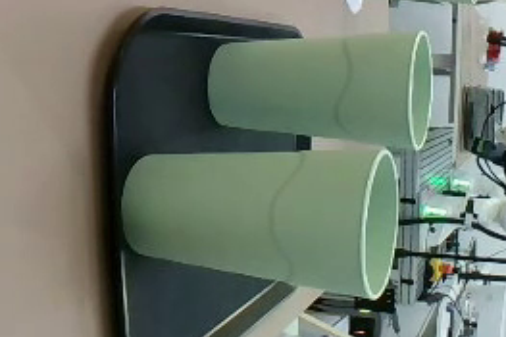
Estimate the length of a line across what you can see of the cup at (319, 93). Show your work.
Physical size ≈ 6.5 cm
Edge pixels: (317, 40), (322, 136)
Size in pixels = √((322 − 317)² + (136 − 40)²) = 96 px
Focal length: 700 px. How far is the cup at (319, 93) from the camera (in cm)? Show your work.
Depth = focal length × physical size / size in pixels = 700 × 6.5 / 96 = 47.4 cm
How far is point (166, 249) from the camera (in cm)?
39.5
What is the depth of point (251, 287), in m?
0.628
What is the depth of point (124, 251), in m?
0.401
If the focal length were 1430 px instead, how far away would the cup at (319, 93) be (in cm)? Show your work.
Depth = focal length × physical size / size in pixels = 1430 × 6.5 / 96 = 96.8 cm
